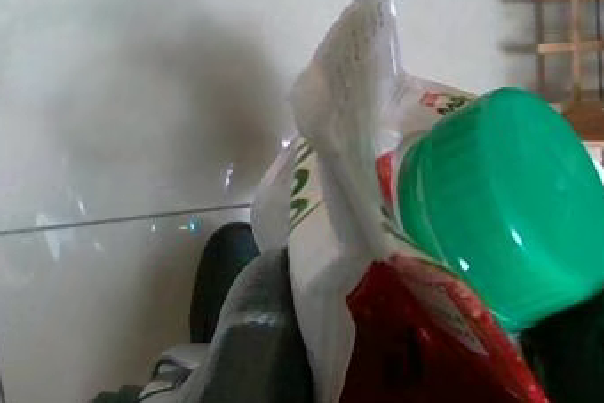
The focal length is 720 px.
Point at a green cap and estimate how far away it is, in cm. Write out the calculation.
Location: (503, 194)
Edge pixels: (447, 117), (572, 304)
Size in pixels = sqrt((572 - 447)^2 + (304 - 117)^2) = 225 px
Real size: about 2.4 cm
Depth = focal length * real size / size in pixels = 720 * 2.4 / 225 = 7.7 cm
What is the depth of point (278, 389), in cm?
6.5
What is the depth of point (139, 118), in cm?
60.3
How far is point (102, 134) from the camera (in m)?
0.600
